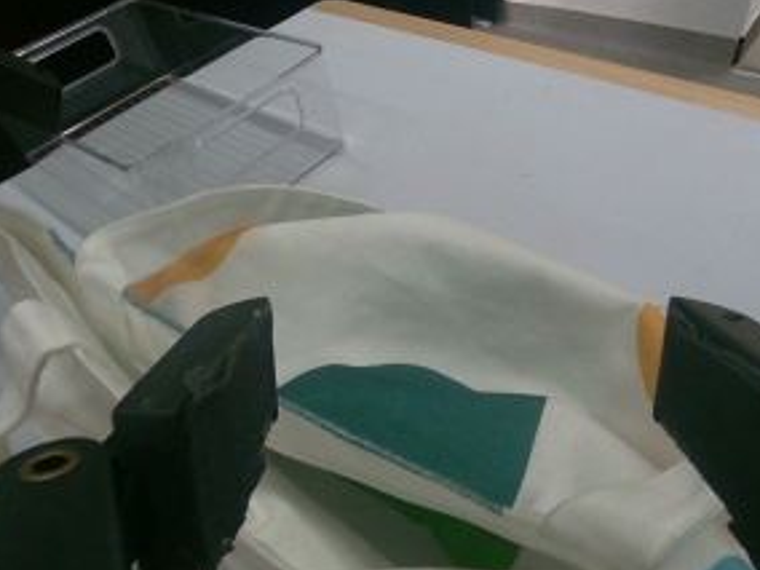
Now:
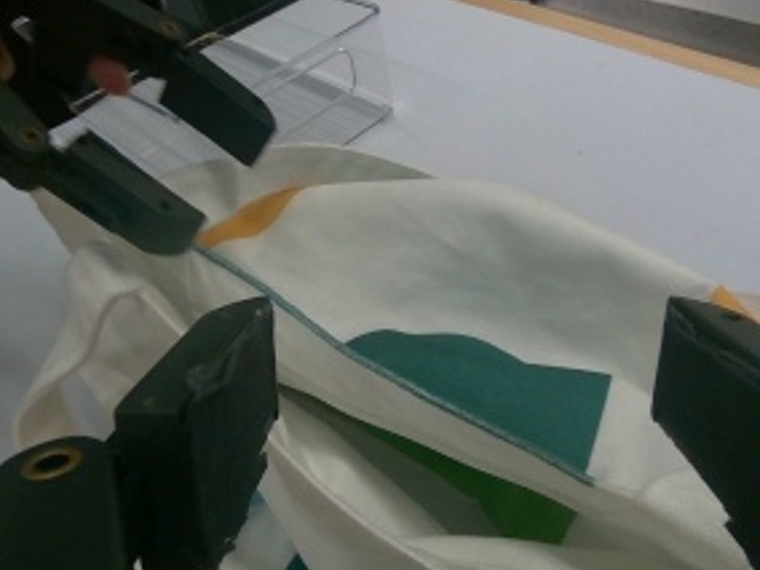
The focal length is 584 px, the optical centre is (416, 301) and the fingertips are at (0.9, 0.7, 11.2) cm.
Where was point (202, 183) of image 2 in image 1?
[146, 229]
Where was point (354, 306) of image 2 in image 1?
[301, 343]
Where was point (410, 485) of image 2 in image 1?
[356, 519]
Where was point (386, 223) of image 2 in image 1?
[329, 259]
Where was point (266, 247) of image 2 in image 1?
[213, 290]
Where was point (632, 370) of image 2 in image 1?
[574, 390]
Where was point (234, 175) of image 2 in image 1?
[178, 219]
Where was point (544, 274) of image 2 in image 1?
[485, 301]
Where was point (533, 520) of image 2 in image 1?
[482, 545]
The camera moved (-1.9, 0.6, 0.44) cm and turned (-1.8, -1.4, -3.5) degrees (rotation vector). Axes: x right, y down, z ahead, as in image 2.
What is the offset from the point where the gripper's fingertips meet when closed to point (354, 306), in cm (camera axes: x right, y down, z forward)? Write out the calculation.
In image 1: (301, 343)
Lens distortion: small
Without the rotation = (301, 343) rotated by (1.8, 1.4, 3.5) degrees = (314, 318)
Parallax in x = 314 − 354 = -40 px
Pixels from centre = 314 − 416 = -102 px
Depth = (focal length × move right − pixels from centre × move ahead) / parallax = (584 × (-1.9) − (-102) × 0.44) / (-40) = (-1109.6 − (-44.88)) / (-40) = -1064.72 / (-40) = 26.6 cm
Right of the camera = (x − centre x) × depth / focal length = (354 − 416) × 26.6 / 584 = -2.8 cm
Down from the camera = (y − centre y) × depth / focal length = (306 − 301) × 26.6 / 584 = 0.2 cm
Offset = (right, down, depth) − fingertips = (-2.8, 0.2, 26.6) − (0.9, 0.7, 11.2) = (-3.7, -0.5, 15.4) cm
Would closing now pinch that exact spot? no
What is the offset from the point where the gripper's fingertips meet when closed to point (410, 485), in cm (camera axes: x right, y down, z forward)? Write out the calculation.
In image 1: (356, 519)
Lens distortion: small
Without the rotation = (356, 519) rotated by (1.8, 1.4, 3.5) degrees = (359, 494)
Parallax in x = 359 − 410 = -51 px
Pixels from centre = 359 − 416 = -57 px
Depth = (focal length × move right − pixels from centre × move ahead) / parallax = (584 × (-1.9) − (-57) × 0.44) / (-51) = (-1109.6 − (-25.08)) / (-51) = -1084.52 / (-51) = 21.3 cm
Right of the camera = (x − centre x) × depth / focal length = (410 − 416) × 21.3 / 584 = -0.2 cm
Down from the camera = (y − centre y) × depth / focal length = (485 − 301) × 21.3 / 584 = 6.7 cm
Offset = (right, down, depth) − fingertips = (-0.2, 6.7, 21.3) − (0.9, 0.7, 11.2) = (-1.1, 6.0, 10.1) cm
Would closing now pinch that exact spot? no
